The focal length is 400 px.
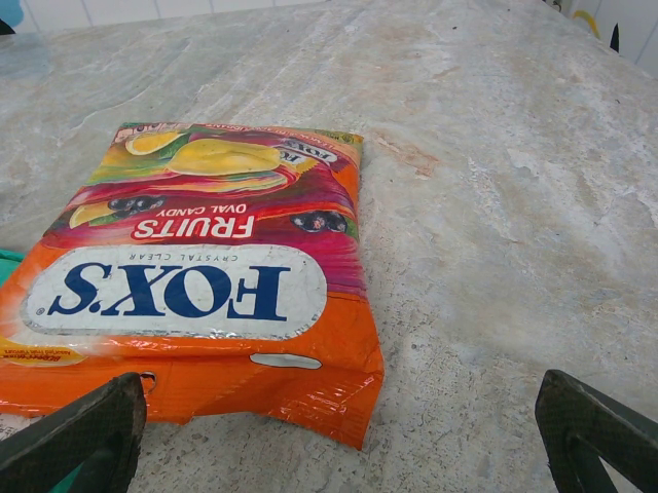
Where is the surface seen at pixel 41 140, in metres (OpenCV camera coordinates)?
(-0.196, -0.072, 0.268)

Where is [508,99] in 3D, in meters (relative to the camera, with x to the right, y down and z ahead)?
(0.115, -0.097, 0.261)

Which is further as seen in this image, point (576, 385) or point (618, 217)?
point (618, 217)

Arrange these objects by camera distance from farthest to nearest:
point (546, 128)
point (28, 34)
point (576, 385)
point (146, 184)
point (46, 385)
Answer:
1. point (28, 34)
2. point (546, 128)
3. point (146, 184)
4. point (46, 385)
5. point (576, 385)

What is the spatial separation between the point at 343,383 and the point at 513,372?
59 mm

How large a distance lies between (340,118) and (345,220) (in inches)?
4.87

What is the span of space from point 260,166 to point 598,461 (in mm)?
149

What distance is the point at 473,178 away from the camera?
0.681 feet

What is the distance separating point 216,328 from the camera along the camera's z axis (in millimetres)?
122

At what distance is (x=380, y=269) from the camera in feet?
0.559

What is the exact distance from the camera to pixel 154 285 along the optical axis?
0.131 m

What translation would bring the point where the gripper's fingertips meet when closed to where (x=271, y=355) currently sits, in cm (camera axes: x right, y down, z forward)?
(-2.0, -0.2, 2.6)

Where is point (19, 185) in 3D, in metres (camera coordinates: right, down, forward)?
(-0.184, -0.036, 0.233)

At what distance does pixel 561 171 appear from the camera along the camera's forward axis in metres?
0.207

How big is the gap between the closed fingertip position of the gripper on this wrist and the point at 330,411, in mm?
34

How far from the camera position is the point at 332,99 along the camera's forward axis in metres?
0.277

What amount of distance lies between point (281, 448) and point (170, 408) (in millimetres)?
36

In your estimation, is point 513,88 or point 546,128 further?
point 513,88

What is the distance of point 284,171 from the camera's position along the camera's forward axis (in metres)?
0.174

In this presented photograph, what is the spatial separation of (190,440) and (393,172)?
15.6cm

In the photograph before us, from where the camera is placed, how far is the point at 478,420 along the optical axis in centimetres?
12.6

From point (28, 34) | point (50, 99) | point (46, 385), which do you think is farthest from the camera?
point (28, 34)

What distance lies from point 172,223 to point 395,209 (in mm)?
101

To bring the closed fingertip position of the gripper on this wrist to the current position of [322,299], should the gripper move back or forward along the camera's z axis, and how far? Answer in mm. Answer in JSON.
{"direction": "forward", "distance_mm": 36}

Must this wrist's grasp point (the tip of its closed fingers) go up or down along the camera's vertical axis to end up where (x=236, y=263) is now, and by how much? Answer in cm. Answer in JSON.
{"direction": "up", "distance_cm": 2.9}

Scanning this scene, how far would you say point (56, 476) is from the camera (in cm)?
6.6
